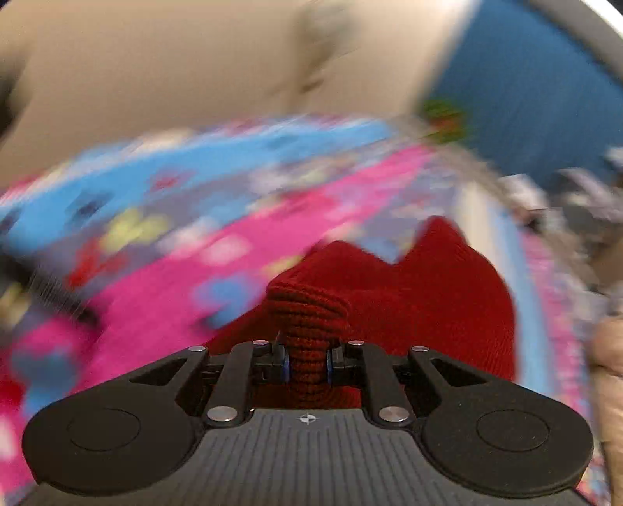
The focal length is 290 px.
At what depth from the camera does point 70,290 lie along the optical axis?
19.9 cm

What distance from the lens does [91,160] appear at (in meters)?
0.324

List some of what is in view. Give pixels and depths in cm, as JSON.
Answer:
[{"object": "blanket", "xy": [249, 234], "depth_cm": 35.3}]

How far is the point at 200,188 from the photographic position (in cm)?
37.7

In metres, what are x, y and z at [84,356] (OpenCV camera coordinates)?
(-0.176, 0.075, 0.170)

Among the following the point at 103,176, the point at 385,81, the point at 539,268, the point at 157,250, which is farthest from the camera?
the point at 385,81

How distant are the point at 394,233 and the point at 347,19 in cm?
161.8

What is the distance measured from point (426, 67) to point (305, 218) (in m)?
1.876

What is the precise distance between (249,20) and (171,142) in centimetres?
132.7

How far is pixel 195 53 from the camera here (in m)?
1.091

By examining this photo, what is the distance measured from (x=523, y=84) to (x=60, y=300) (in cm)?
281.8

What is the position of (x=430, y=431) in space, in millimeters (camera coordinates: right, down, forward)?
(25, 35, 49)

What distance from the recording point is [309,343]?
4.42 inches

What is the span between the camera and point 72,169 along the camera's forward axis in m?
0.297

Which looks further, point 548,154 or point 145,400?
point 548,154

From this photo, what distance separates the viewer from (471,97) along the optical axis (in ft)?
6.122

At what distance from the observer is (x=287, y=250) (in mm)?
359

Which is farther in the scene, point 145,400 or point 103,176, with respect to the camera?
point 103,176
